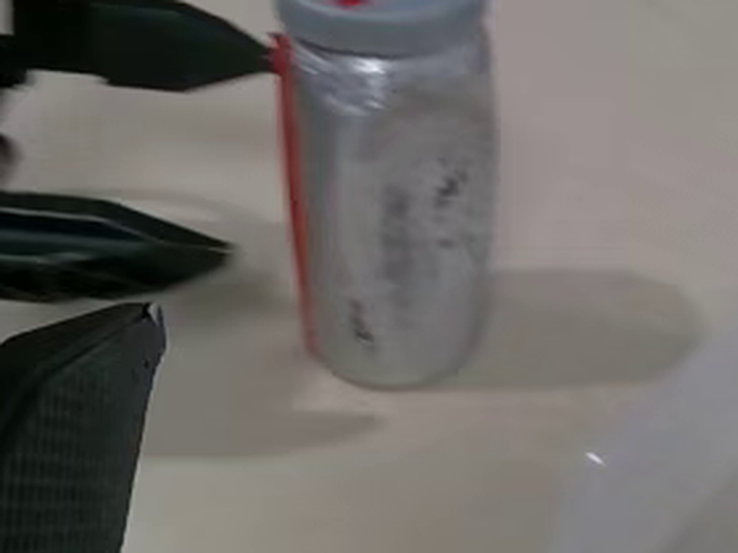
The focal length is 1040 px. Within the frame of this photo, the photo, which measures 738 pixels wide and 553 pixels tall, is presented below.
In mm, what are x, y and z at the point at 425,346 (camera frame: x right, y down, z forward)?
(16, 19, 296)

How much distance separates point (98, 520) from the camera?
0.284 ft

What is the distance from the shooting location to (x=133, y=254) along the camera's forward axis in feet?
0.842

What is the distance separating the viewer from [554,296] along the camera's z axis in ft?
1.082

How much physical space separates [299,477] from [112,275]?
72 mm

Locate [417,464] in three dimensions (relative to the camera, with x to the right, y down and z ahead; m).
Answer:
(0.013, 0.050, 0.280)

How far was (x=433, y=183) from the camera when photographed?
26.3cm

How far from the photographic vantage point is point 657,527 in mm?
256

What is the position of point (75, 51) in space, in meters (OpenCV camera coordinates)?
(-0.089, -0.069, 0.319)

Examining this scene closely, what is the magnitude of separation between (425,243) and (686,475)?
3.60 inches

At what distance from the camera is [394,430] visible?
0.291 meters

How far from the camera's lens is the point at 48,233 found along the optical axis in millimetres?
252

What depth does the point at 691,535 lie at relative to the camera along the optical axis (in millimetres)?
253

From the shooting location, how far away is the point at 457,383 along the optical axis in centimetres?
30.3

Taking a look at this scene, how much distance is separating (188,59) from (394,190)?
0.095 m

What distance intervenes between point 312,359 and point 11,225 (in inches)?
3.92
